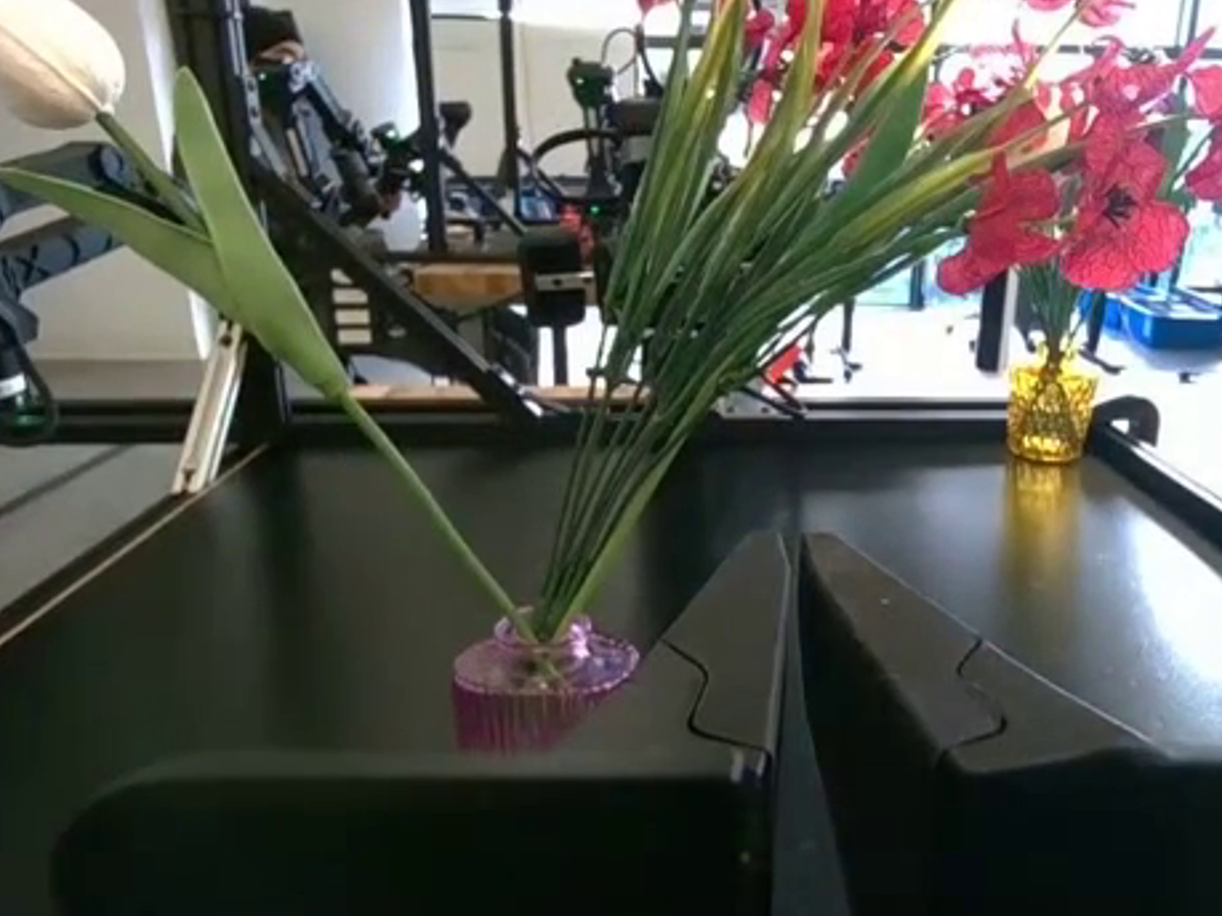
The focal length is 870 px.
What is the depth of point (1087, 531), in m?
0.590
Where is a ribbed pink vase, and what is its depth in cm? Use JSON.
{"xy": [525, 685], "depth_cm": 30.2}
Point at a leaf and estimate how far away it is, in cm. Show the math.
Position in the image: (270, 307)
Opposite edges: (176, 121), (309, 382)
Apparent size = sqrt((309 - 176)^2 + (382 - 121)^2) = 293 px
Real size: about 7.8 cm
Depth = focal length * real size / apparent size = 870 * 7.8 / 293 = 23.2 cm
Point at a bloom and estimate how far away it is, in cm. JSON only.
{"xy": [3, 19], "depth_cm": 21.8}
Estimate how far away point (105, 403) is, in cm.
78.3
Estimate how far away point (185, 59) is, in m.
0.658
